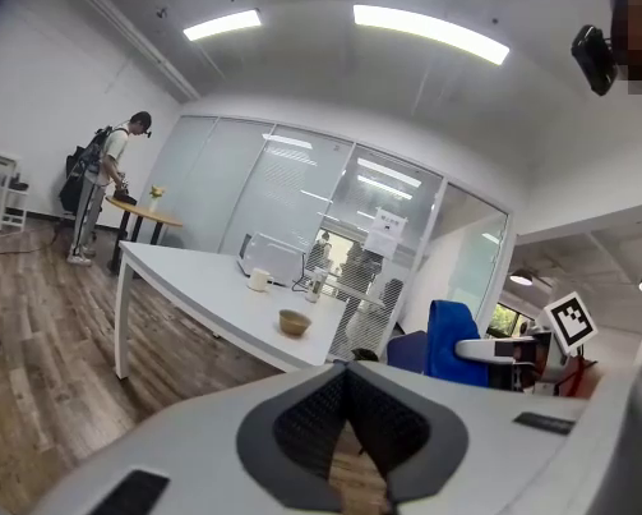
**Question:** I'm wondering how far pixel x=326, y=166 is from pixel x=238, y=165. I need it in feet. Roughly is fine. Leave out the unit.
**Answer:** 4

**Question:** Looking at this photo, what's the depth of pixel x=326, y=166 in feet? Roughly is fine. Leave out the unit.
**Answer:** 7

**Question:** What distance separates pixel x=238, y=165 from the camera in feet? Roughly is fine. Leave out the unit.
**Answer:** 8

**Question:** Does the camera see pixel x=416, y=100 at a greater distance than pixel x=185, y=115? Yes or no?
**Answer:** no

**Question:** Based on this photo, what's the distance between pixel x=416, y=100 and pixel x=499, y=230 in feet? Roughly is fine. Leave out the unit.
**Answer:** 6

